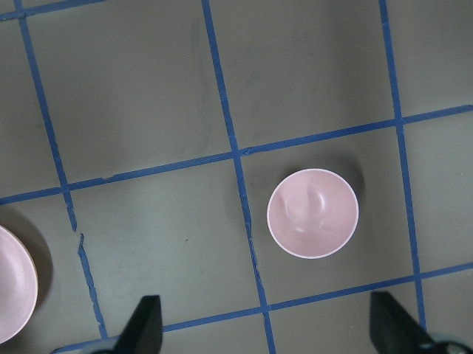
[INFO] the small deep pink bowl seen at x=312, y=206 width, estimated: 118 millimetres.
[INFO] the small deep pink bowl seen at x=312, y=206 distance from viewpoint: 491 millimetres.
